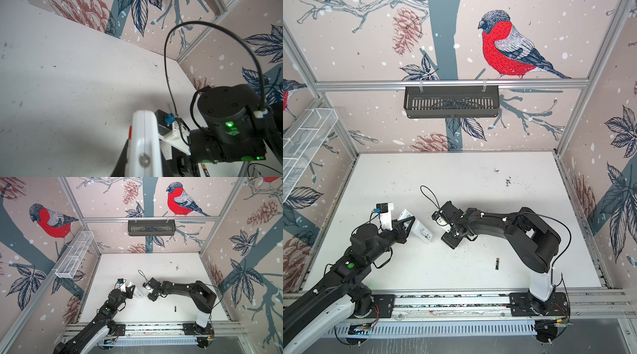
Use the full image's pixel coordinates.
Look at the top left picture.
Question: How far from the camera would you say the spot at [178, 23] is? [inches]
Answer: 25.5in

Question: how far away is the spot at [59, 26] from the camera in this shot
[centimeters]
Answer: 34.8cm

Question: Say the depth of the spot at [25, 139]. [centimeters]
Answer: 16.2cm

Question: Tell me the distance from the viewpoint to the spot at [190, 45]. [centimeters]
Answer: 81.2cm

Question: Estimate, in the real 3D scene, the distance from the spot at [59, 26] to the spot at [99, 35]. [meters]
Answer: 0.150m

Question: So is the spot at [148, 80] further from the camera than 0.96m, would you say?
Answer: no

